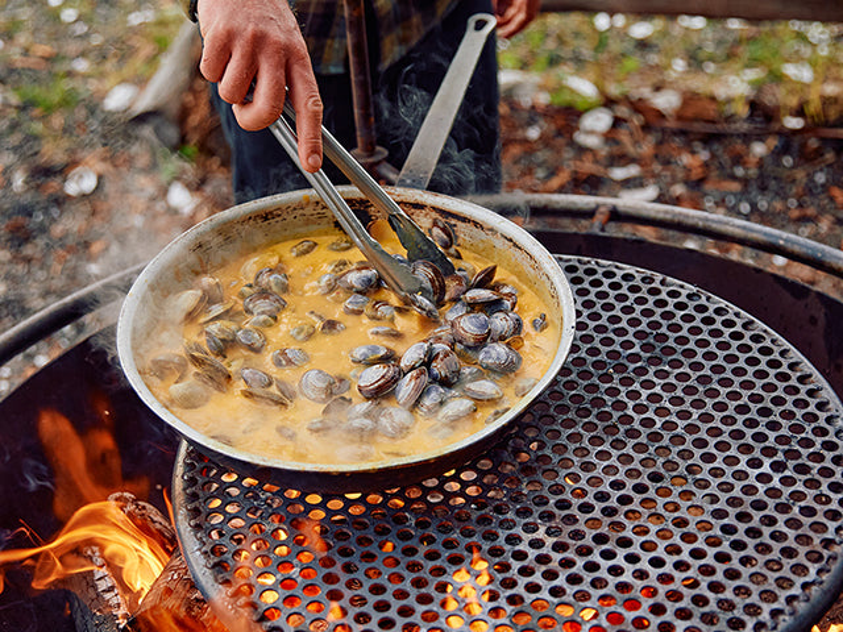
measured depth of the tongs handle at (x=353, y=224) = 95 centimeters
real distance the tongs handle at (x=353, y=224) to the pile of clam at (x=377, y=373) = 12 centimeters
the metal tongs at (x=354, y=225) camera depth = 95 centimeters
the clam at (x=265, y=396) / the surface at (x=336, y=286) distance = 15 centimeters
the metal tongs at (x=354, y=225) to the creamy sauce at (x=335, y=360) dist = 11 centimeters
depth of the surface at (x=336, y=286) = 103 centimeters
the pile of clam at (x=377, y=373) z-depth = 91 centimeters
